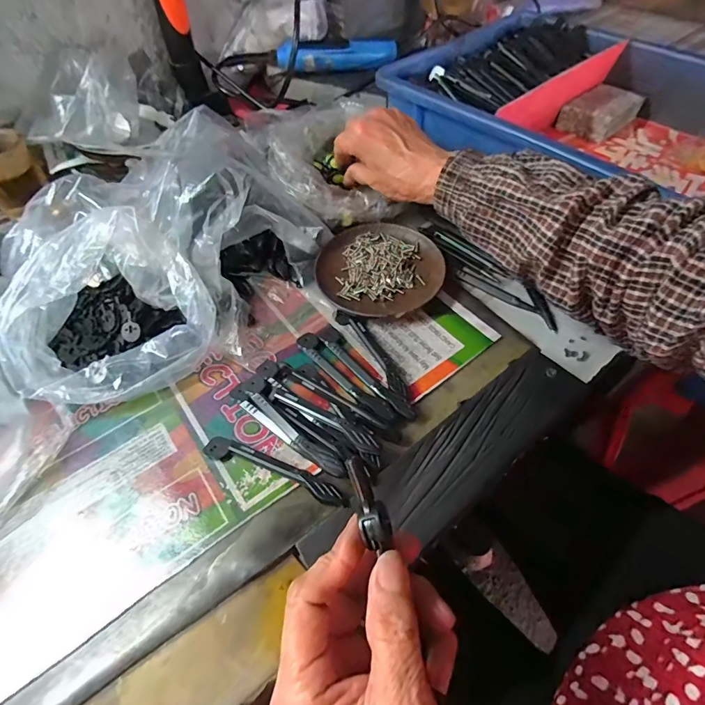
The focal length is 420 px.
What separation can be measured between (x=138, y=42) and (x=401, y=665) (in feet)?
2.320

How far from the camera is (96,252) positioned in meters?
0.307

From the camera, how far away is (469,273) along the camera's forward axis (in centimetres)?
39.2

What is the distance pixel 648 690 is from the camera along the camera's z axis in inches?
10.12

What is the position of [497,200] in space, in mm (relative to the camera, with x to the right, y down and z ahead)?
(109, -114, 317)

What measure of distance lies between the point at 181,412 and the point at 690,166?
58.8 cm

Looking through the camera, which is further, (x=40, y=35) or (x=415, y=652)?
(x=40, y=35)

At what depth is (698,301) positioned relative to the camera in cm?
25.1

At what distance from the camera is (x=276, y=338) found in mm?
358

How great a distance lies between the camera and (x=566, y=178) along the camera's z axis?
0.313 m

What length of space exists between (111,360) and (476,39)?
60.3cm

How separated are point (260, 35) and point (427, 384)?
22.83 inches

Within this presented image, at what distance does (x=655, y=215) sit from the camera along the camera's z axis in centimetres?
26.6

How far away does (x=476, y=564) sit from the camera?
2.679 ft

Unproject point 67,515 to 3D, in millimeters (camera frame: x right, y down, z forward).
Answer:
(-187, 107, 277)

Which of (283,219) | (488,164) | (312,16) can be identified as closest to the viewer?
(488,164)

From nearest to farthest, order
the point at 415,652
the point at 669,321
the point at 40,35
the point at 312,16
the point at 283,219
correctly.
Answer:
the point at 415,652 < the point at 669,321 < the point at 283,219 < the point at 40,35 < the point at 312,16

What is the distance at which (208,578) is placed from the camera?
24.7 centimetres

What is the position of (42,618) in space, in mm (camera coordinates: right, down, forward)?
(-178, 153, 242)

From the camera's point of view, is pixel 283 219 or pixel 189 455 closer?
pixel 189 455

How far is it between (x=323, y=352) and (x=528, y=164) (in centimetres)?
22.1

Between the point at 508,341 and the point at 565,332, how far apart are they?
49 mm

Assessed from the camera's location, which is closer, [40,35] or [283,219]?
[283,219]
